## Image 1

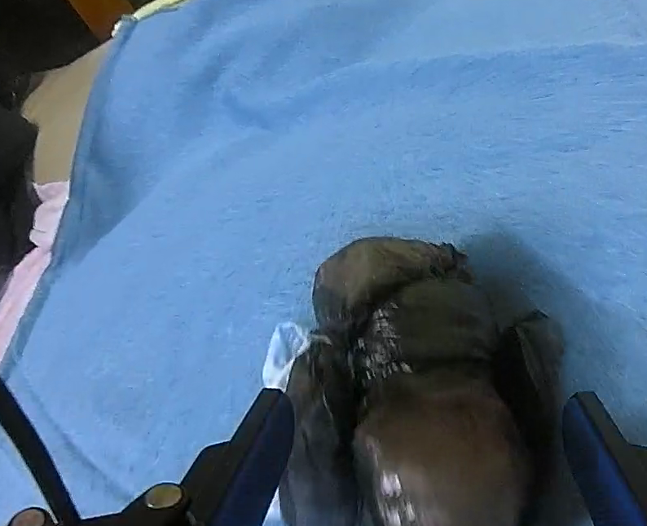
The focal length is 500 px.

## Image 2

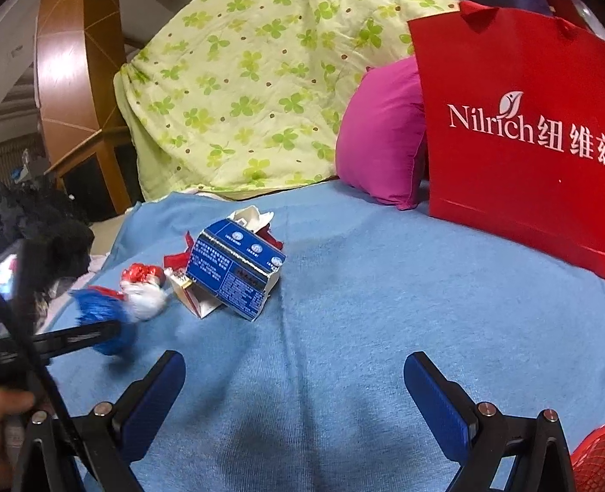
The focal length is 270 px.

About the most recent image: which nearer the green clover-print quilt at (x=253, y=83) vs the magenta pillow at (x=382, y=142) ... The magenta pillow
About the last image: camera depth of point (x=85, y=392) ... 19 centimeters
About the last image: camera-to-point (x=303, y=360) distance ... 20 centimeters
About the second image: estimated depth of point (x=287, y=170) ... 90 centimeters
